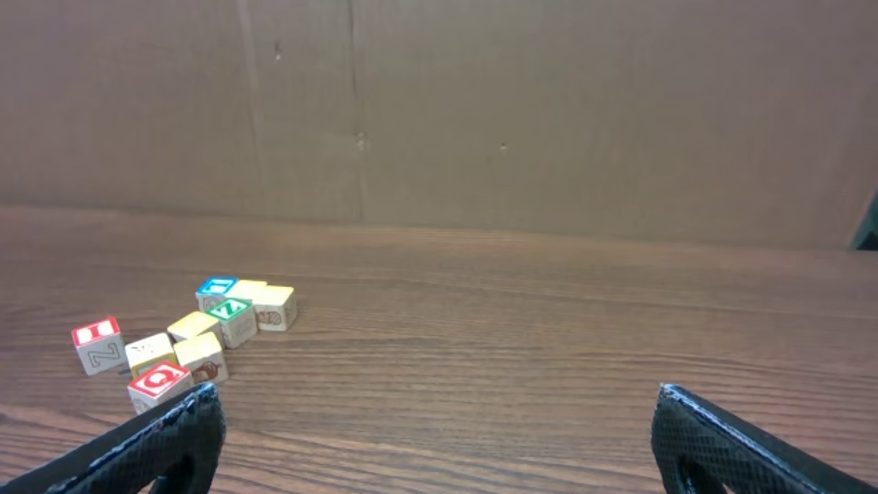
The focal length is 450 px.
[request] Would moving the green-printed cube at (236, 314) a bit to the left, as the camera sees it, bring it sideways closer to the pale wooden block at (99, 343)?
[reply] yes
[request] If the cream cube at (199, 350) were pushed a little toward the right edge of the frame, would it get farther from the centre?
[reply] no
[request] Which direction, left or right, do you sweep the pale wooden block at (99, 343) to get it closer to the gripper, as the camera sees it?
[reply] right
